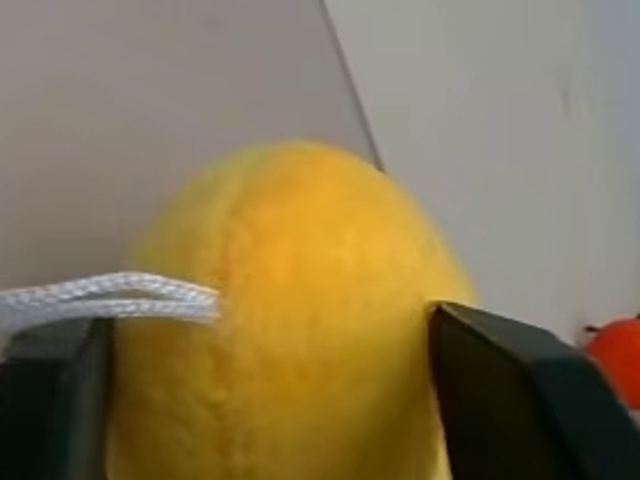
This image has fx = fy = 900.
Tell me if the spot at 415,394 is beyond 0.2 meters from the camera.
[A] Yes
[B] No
[B]
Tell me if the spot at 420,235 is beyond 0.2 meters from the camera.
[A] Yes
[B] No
[B]
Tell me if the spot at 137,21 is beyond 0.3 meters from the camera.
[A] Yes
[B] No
[B]
